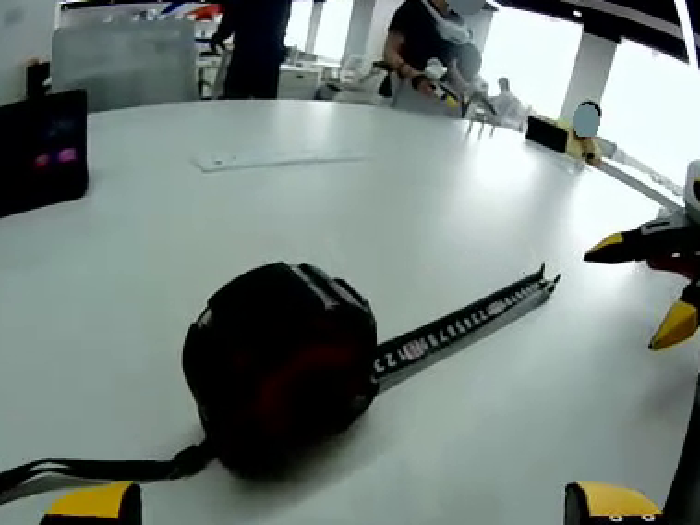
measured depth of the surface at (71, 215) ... 34.0 cm.
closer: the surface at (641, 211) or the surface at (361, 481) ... The surface at (361, 481).
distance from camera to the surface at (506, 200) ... 63.3 cm.
